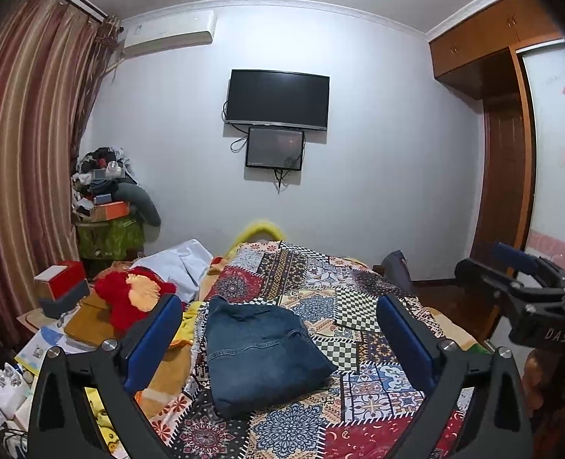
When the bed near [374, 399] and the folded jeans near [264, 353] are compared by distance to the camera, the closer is the bed.
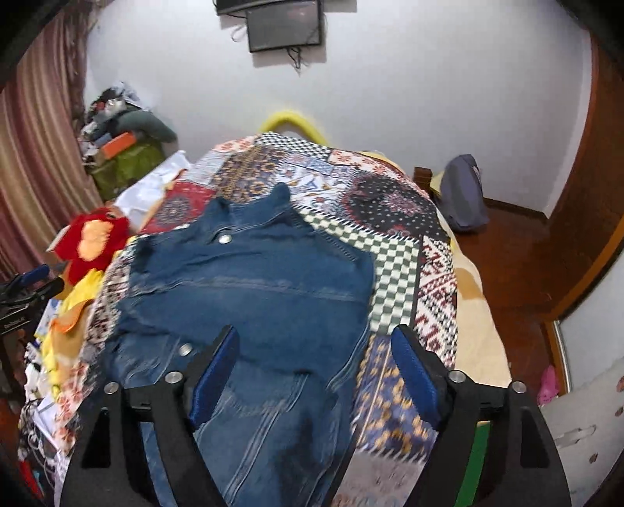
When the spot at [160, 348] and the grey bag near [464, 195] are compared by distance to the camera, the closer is the spot at [160, 348].
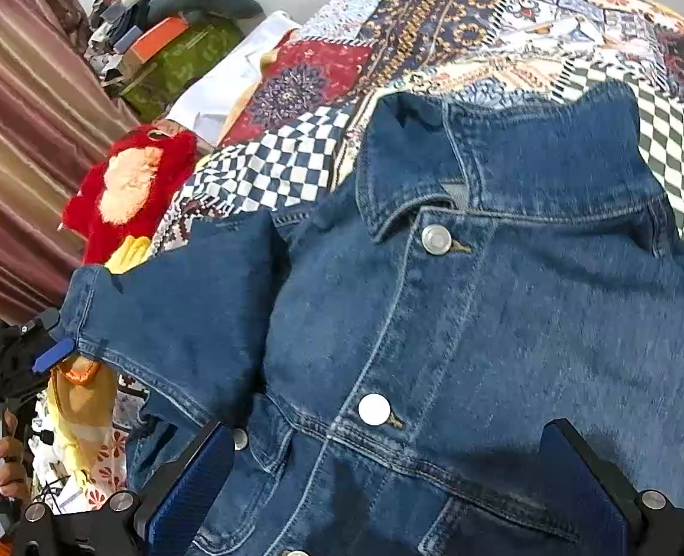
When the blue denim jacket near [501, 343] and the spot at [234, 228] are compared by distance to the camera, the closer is the blue denim jacket near [501, 343].
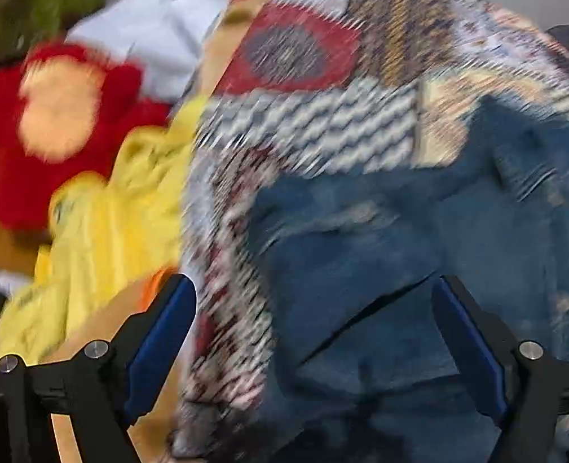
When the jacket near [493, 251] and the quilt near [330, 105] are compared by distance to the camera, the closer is the jacket.
